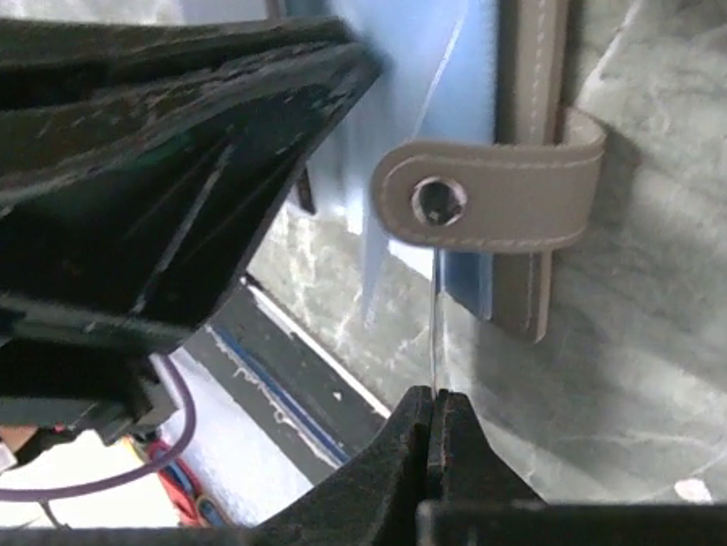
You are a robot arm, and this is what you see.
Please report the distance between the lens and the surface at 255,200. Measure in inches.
Seen from the camera, the surface at 255,200 lies at a depth of 7.0 in.
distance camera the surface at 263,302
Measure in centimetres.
The surface at 263,302 sits 32.7 cm from the camera.
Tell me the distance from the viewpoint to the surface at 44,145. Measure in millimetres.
The surface at 44,145 has a depth from the camera of 128 mm.
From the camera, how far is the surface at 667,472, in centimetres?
The surface at 667,472 appears at a camera distance of 15.7 cm.
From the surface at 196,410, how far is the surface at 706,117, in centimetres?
In the real scene, the surface at 196,410 and the surface at 706,117 are separated by 47.0 cm, point to point.
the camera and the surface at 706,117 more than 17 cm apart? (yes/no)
no
